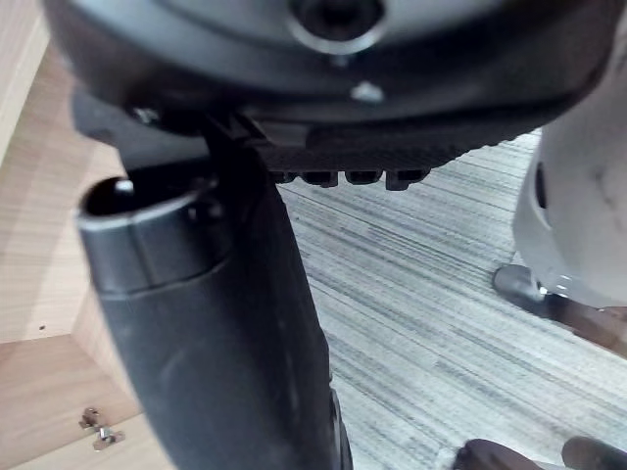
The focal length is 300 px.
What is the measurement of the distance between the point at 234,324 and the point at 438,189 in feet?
1.858

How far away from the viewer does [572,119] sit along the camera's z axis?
133mm

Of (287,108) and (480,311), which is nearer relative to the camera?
(287,108)

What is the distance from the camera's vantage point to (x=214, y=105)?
4.5cm

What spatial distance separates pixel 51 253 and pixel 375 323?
720mm

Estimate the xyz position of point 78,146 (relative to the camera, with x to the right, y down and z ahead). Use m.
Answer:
(-0.457, -0.179, 0.550)

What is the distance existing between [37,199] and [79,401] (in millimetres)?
398

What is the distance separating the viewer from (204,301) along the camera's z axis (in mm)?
42

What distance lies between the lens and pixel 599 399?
0.435m

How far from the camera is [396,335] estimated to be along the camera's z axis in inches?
22.12

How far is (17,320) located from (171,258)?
909mm

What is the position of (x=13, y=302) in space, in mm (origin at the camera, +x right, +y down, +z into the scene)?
(-651, 130, 606)

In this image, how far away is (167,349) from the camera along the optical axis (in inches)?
1.74

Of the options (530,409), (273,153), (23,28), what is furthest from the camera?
(530,409)

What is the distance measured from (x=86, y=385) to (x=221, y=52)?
2.670 feet

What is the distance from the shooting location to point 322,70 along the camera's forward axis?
41 mm

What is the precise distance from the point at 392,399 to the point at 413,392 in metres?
0.043

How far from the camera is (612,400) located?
16.86 inches

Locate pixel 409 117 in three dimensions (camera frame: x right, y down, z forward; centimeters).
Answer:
(1.4, -2.0, 4.7)

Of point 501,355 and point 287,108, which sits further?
point 501,355

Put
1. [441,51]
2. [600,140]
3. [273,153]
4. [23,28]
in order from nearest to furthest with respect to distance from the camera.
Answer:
[441,51], [273,153], [600,140], [23,28]

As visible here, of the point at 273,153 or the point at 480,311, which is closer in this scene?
the point at 273,153

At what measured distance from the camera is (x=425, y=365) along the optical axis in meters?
0.538
